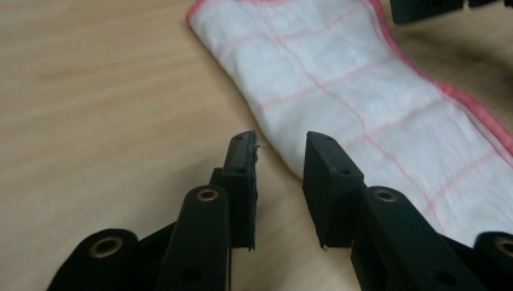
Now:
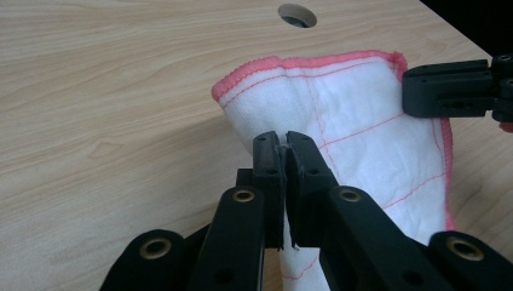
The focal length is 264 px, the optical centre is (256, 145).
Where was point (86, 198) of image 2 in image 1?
[69, 38]
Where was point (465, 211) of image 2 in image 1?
[449, 64]
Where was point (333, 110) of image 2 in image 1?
out of view
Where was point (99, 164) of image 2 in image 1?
[80, 14]
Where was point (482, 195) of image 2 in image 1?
[466, 54]
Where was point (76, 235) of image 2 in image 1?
[62, 64]
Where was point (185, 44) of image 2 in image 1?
out of view
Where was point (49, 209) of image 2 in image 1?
[32, 44]
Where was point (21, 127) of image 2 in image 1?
out of view
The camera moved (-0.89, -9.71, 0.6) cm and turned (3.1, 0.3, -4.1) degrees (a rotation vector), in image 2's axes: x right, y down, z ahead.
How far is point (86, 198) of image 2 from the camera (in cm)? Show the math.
Same point in image 1: (69, 38)
Lens distortion: small
Without the rotation = (69, 38) rotated by (-3.1, -0.3, 4.1) degrees = (78, 41)
Parallax in y = 41 − 198 = -157 px
Pixels from centre = 41 − 145 = -104 px
Depth = (focal length × move down − pixels from centre × move ahead) ÷ parallax = (264 × (-9.71) − (-104) × 0.6) ÷ (-157) = (-2563.44 − (-62.4)) ÷ (-157) = -2501.04 ÷ (-157) = 15.9 cm
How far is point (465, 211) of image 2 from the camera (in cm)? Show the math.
Same point in image 1: (449, 64)
Lens distortion: small
Without the rotation = (449, 64) rotated by (-3.1, -0.3, 4.1) degrees = (449, 93)
Parallax in y = 93 − 211 = -118 px
Pixels from centre = 93 − 145 = -52 px
Depth = (focal length × move down − pixels from centre × move ahead) ÷ parallax = (264 × (-9.71) − (-52) × 0.6) ÷ (-118) = (-2563.44 − (-31.2)) ÷ (-118) = -2532.24 ÷ (-118) = 21.5 cm
